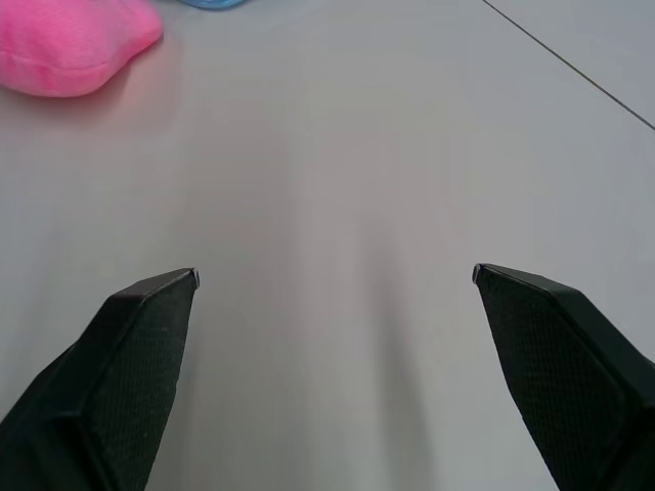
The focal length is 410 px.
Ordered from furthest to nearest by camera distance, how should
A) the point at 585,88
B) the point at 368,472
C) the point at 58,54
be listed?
1. the point at 585,88
2. the point at 58,54
3. the point at 368,472

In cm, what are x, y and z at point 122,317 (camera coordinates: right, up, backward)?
(-3.3, -1.2, -6.7)

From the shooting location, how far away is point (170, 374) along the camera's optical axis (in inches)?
3.28

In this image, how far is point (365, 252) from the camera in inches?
7.01

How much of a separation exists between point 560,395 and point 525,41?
0.936 ft

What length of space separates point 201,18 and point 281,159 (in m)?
0.14

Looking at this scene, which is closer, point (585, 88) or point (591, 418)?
point (591, 418)

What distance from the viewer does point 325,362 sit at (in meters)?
0.15

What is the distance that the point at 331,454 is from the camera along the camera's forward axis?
13.7cm

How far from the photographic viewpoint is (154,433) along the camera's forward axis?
0.07 metres

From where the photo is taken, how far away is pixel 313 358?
0.504ft

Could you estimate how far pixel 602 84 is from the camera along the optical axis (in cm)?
25.4

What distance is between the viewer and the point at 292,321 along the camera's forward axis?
0.16 meters

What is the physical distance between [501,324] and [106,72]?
0.683 ft

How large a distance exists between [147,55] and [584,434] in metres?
0.28

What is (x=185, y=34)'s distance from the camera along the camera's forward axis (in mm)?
261

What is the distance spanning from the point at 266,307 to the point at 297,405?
0.132 ft

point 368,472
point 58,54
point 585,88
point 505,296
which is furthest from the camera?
point 585,88

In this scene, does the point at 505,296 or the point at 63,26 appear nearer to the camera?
the point at 505,296

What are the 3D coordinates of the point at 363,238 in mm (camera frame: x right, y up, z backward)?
(20, 3, -182)

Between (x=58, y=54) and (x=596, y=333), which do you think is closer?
(x=596, y=333)

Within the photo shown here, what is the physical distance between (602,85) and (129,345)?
0.31 metres

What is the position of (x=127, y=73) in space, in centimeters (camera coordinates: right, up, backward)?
(-11.5, 10.3, -24.1)
